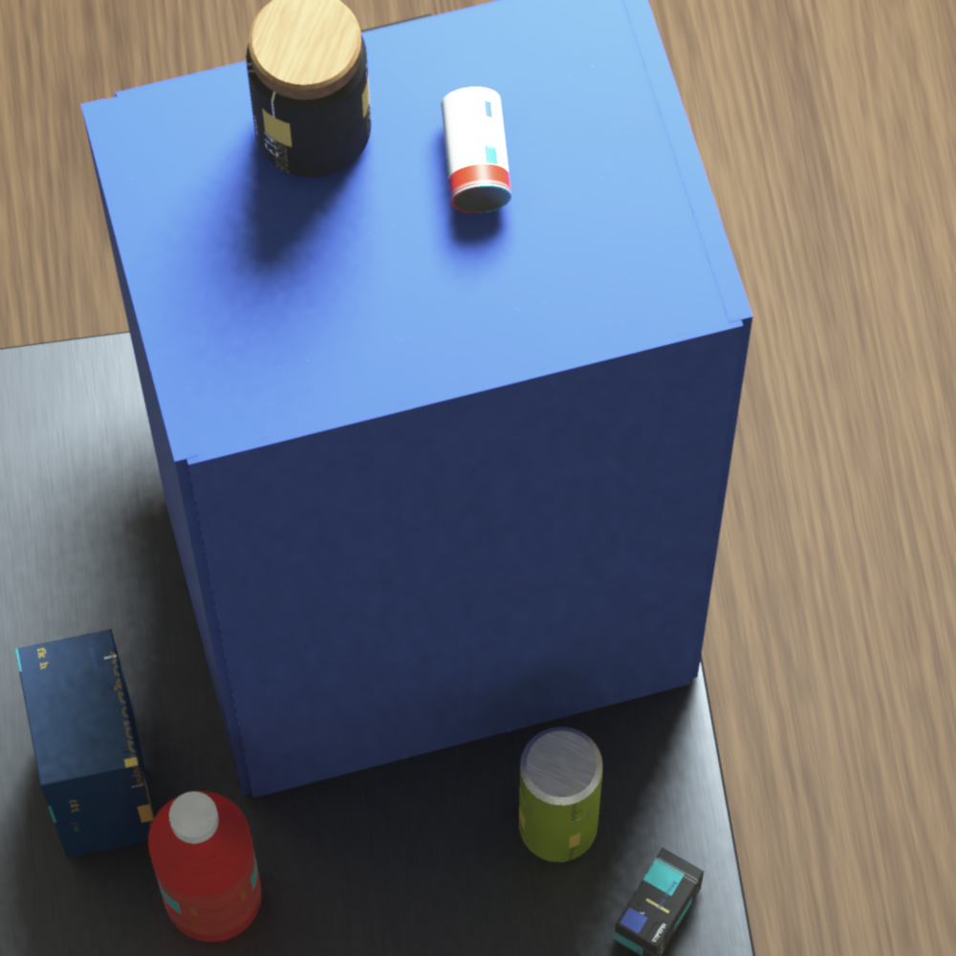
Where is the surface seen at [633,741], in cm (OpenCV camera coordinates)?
(10.6, 18.0, 253.4)

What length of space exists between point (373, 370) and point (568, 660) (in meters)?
0.482

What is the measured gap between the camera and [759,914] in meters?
3.115

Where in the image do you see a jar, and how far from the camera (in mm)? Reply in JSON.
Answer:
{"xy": [309, 86], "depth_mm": 1953}

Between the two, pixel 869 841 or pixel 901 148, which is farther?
pixel 901 148

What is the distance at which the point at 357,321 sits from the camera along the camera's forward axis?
6.606 feet

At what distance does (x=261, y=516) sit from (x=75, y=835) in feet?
1.532

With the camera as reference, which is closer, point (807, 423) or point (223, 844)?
point (223, 844)

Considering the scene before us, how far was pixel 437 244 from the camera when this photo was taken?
2031 millimetres

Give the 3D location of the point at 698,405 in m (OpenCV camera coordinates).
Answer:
(0.125, -0.041, 2.099)

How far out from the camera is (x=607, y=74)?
6.797 feet

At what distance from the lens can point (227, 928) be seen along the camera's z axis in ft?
8.068

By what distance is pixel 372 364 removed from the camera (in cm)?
200.4

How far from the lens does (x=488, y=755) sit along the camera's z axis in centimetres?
253.0

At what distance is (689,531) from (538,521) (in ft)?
0.412

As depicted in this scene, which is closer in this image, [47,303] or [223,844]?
[223,844]

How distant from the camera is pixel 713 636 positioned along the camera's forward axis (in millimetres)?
3211

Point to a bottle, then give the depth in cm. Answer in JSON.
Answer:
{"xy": [206, 865], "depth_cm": 235.4}

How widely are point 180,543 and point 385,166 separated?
0.477m
